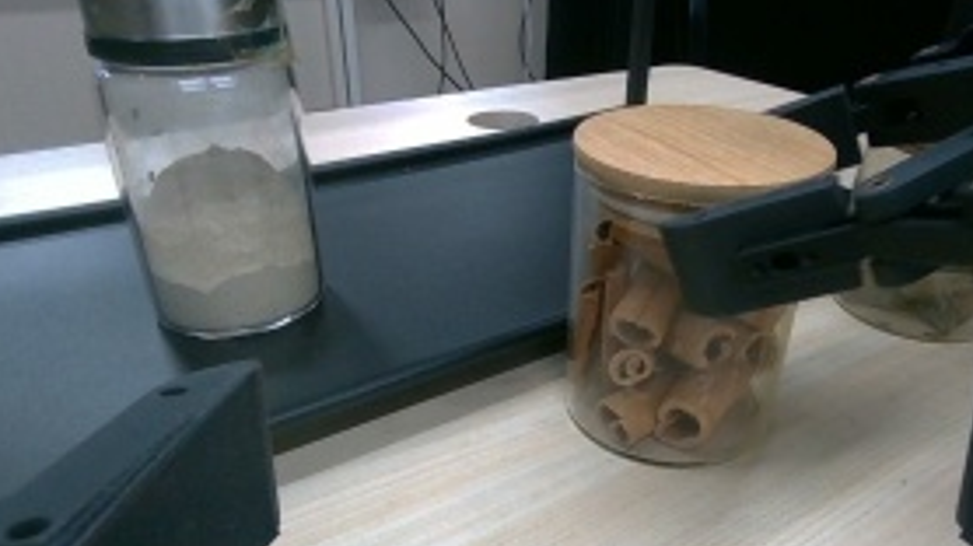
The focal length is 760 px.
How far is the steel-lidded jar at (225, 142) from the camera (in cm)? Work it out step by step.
Actual span ≈ 5.7 cm
Edges: (115, 165), (296, 129)
Span in pixels = √((296 - 115)² + (165 - 129)²) = 185 px
Distance = focal length × actual span / span in pixels = 760 × 5.7 / 185 = 23.4 cm
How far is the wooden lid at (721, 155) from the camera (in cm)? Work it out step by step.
Actual span ≈ 6.8 cm
Edges: (579, 155), (834, 155)
Span in pixels = 834 - 579 = 255 px
Distance = focal length × actual span / span in pixels = 760 × 6.8 / 255 = 20.3 cm
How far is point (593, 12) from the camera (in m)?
1.507
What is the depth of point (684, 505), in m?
0.211
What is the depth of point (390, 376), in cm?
23.7
